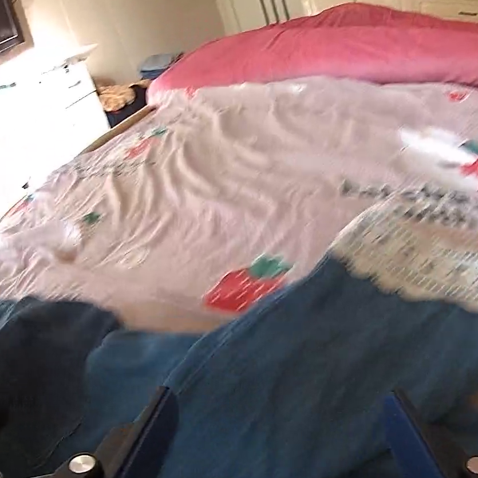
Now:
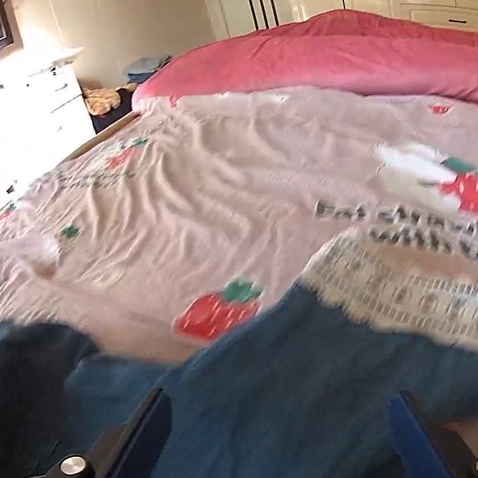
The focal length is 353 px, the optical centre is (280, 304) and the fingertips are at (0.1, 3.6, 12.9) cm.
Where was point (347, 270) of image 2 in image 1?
[376, 243]
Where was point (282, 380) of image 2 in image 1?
[314, 350]
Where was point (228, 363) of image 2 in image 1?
[258, 336]
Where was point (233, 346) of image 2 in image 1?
[263, 318]
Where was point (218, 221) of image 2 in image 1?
[244, 202]
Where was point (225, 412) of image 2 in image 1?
[255, 385]
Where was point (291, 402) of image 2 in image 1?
[323, 372]
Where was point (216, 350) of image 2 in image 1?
[245, 322]
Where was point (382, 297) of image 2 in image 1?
[411, 269]
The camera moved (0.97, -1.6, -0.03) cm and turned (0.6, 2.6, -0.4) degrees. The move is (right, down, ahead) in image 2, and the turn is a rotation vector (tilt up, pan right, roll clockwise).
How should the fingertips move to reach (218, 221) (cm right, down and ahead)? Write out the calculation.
In image 1: (244, 202)
Lens distortion: small
Corrected for the turn = (244, 202) rotated by (-0.6, -2.6, 0.4) degrees = (229, 205)
Disparity in y = 205 - 221 = -16 px
Pixels from centre = 205 - 304 = -99 px
Depth = (focal length × move down - pixels from centre × move ahead) / disparity = (353 × (-1.6) - (-99) × (-0.03)) / (-16) = (-564.8 - 2.97) / (-16) = -567.77 / (-16) = 35.5 cm
Right of the camera ≈ -6.4 cm
Down from the camera ≈ -8.7 cm
From the fingertips = (right, down, depth) - fingertips = (-6.4, -8.7, 35.5) - (0.1, 3.6, 12.9) = (-6.5, -12.3, 22.6) cm
If I closed now, would that point be between the fingertips? no
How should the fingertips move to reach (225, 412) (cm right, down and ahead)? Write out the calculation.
In image 1: (255, 385)
Lens distortion: too large to triangulate
Depth by eye ≈ 17.4 cm
Right of the camera ≈ -2.8 cm
Down from the camera ≈ 5.5 cm
From the fingertips = (right, down, depth) - fingertips = (-2.8, 5.5, 17.4) - (0.1, 3.6, 12.9) = (-2.9, 1.9, 4.5) cm
If I closed now, would that point be between the fingertips? no
